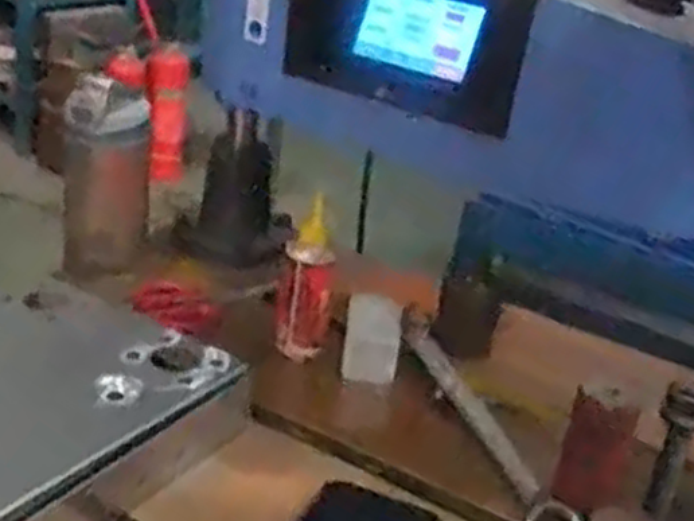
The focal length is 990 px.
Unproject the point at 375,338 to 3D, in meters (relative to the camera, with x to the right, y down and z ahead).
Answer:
(0.022, 0.059, 0.747)

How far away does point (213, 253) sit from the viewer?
0.94 meters

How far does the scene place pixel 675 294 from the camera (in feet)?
4.16

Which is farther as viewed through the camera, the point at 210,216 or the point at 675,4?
the point at 210,216

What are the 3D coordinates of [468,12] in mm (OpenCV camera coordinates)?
(87, -178, 718)

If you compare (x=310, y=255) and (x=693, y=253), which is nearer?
(x=310, y=255)

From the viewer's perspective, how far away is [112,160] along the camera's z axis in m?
0.86

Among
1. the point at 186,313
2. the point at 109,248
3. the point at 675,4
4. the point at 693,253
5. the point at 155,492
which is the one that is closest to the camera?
the point at 155,492

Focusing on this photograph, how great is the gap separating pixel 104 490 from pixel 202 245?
15.18 inches

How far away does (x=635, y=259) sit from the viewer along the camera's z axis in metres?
1.26

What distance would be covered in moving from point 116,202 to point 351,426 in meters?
0.30

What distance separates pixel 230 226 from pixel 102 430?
36.8cm

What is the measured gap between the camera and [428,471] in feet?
2.37

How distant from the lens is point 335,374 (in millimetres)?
765

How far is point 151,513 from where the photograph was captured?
0.58m

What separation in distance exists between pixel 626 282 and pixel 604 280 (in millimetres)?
27

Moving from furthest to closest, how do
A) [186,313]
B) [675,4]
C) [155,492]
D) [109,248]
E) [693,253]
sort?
1. [693,253]
2. [109,248]
3. [186,313]
4. [675,4]
5. [155,492]

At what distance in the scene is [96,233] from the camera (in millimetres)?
874

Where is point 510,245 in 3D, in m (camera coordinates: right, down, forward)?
(0.215, -0.019, 1.310)

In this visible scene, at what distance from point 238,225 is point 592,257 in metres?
0.55

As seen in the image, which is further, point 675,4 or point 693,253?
point 693,253

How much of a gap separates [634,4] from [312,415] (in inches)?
14.82

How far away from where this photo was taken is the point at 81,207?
0.86 m
